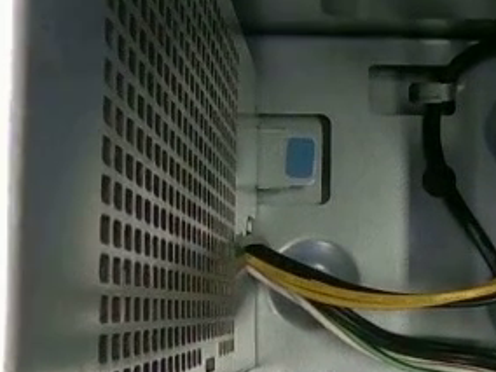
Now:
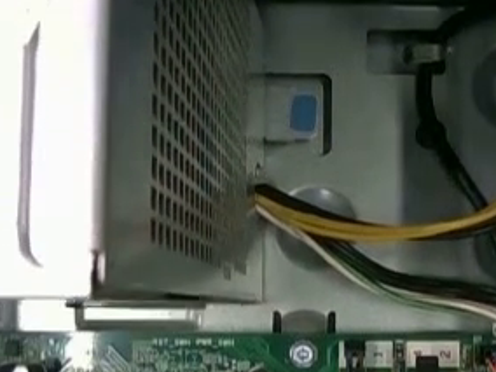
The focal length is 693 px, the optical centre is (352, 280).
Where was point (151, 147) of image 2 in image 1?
[99, 286]
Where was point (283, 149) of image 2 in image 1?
[278, 197]
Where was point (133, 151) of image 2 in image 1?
[70, 307]
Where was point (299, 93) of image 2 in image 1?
[295, 135]
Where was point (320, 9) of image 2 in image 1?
[318, 43]
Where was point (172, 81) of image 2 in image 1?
[132, 183]
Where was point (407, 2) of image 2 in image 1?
[414, 36]
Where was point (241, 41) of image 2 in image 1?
[229, 91]
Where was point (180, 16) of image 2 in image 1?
[145, 98]
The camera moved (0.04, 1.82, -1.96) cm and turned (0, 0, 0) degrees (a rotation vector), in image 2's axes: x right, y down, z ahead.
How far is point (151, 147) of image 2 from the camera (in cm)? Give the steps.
In image 1: (99, 286)
Lens distortion: small
With the camera's turn undone = (99, 286) rotated by (0, 0, 0) degrees = (99, 286)
Parallax in y = 286 - 147 = 139 px
Pixels from centre = 286 - 280 = 6 px
Depth = (focal length · move down - pixels from centre · move ahead) / parallax = (693 · 1.82 - 6 · (-1.96)) / 139 = (1261.26 - (-11.76)) / 139 = 1273.02 / 139 = 9.2 cm
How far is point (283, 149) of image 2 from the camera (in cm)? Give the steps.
In image 1: (278, 197)
Lens distortion: small
With the camera's turn undone = (278, 197) rotated by (0, 0, 0) degrees = (278, 197)
Parallax in y = 197 - 149 = 48 px
Pixels from centre = 197 - 280 = -83 px
Depth = (focal length · move down - pixels from centre · move ahead) / parallax = (693 · 1.82 - (-83) · (-1.96)) / 48 = (1261.26 - 162.68) / 48 = 1098.58 / 48 = 22.9 cm
